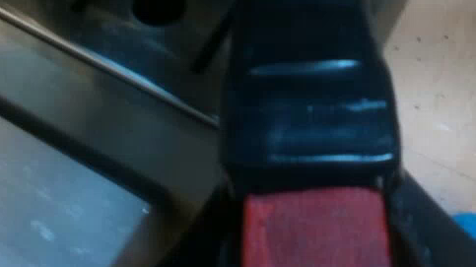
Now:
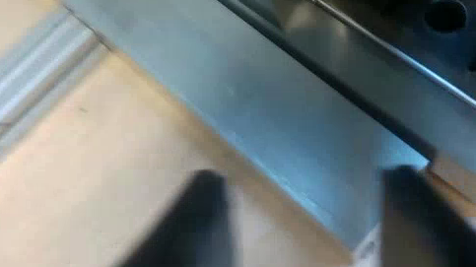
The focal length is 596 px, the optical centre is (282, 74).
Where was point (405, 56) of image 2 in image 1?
[110, 63]
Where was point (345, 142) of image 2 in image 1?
[30, 201]
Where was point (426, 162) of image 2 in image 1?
[148, 208]
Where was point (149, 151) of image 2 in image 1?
out of view
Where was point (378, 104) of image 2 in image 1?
[78, 137]
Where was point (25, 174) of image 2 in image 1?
out of view
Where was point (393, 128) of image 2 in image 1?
[105, 167]
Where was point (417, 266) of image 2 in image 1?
on the gripper
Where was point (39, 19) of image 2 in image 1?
out of view
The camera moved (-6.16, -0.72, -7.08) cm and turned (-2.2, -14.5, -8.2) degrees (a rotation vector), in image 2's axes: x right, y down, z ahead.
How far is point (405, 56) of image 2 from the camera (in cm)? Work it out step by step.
Match in image 1: (110, 63)
Lens distortion: small
With the camera's turn undone = (110, 63) rotated by (2.2, 14.5, 8.2) degrees = (269, 28)
Parallax in x = 269 - 405 = -136 px
Pixels from centre = 269 - 282 = -13 px
Depth = (focal length * move right - pixels from centre * move ahead) / parallax = (596 * (-6.16) - (-13) * (-7.08)) / (-136) = (-3671.36 - 92.04) / (-136) = -3763.4 / (-136) = 27.7 cm
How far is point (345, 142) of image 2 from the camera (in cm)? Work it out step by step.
Match in image 1: (30, 201)
Lens distortion: small
With the camera's turn undone = (30, 201) rotated by (2.2, 14.5, 8.2) degrees = (182, 145)
Parallax in x = 182 - 345 = -163 px
Pixels from centre = 182 - 282 = -100 px
Depth = (focal length * move right - pixels from centre * move ahead) / parallax = (596 * (-6.16) - (-100) * (-7.08)) / (-163) = (-3671.36 - 708) / (-163) = -4379.36 / (-163) = 26.9 cm
